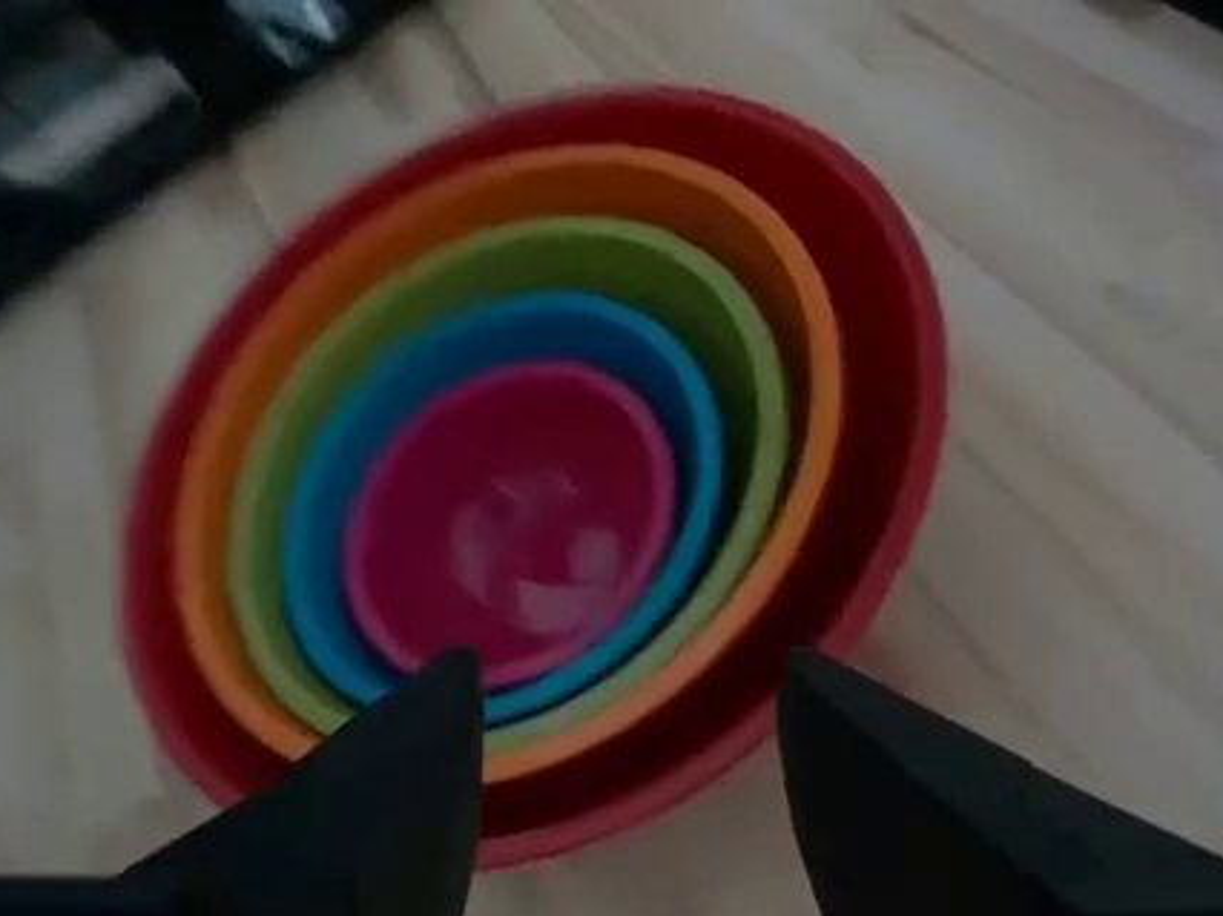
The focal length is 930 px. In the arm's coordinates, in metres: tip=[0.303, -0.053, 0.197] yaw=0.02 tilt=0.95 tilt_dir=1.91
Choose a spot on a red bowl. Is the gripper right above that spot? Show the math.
Red bowl: at (598, 793)
Where the gripper would land: (862, 904)
Error right in the image ≈ -0.043 m
Error up in the image ≈ 0.013 m
Image right, in the arm's axes = (cos(yaw), sin(yaw)) = (cos(0.02), sin(0.02)) = (1.000, 0.020)
Image up, in the arm's axes = (-sin(yaw), cos(yaw)) = (-0.020, 1.000)
Move = error right × image right + error up × image up = -0.043 × (1.000, 0.020) + 0.013 × (-0.020, 1.000) = (-0.043, 0.012) m
New position = tip + move = (0.303, -0.053) + (-0.043, 0.012) = (0.260, -0.041) m
Distance to move = √((-0.043)² + 0.012²) = 0.045 m
Lined up (within 0.02 m)? 0.045 ≥ 0.02, so no
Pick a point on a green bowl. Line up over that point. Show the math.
Green bowl: at (615, 259)
Where the gripper would land: (862, 904)
Error right in the image ≈ -0.036 m
Error up in the image ≈ 0.194 m
Image right, in the arm's axes = (cos(yaw), sin(yaw)) = (cos(0.02), sin(0.02)) = (1.000, 0.020)
Image up, in the arm's axes = (-sin(yaw), cos(yaw)) = (-0.020, 1.000)
Move = error right × image right + error up × image up = -0.036 × (1.000, 0.020) + 0.194 × (-0.020, 1.000) = (-0.040, 0.193) m
New position = tip + move = (0.303, -0.053) + (-0.040, 0.193) = (0.263, 0.140) m
Distance to move = √((-0.040)² + 0.193²) = 0.197 m
Already lined up (within 0.02 m)? 0.197 ≥ 0.02, so no
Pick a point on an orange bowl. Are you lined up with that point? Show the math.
Orange bowl: at (615, 182)
Where the gripper would land: (862, 904)
Error right in the image ≈ -0.031 m
Error up in the image ≈ 0.216 m
Image right, in the arm's axes = (cos(yaw), sin(yaw)) = (cos(0.02), sin(0.02)) = (1.000, 0.020)
Image up, in the arm's axes = (-sin(yaw), cos(yaw)) = (-0.020, 1.000)
Move = error right × image right + error up × image up = -0.031 × (1.000, 0.020) + 0.216 × (-0.020, 1.000) = (-0.035, 0.215) m
New position = tip + move = (0.303, -0.053) + (-0.035, 0.215) = (0.268, 0.162) m
Distance to move = √((-0.035)² + 0.215²) = 0.218 m
Lined up (within 0.02 m)? 0.218 ≥ 0.02, so no
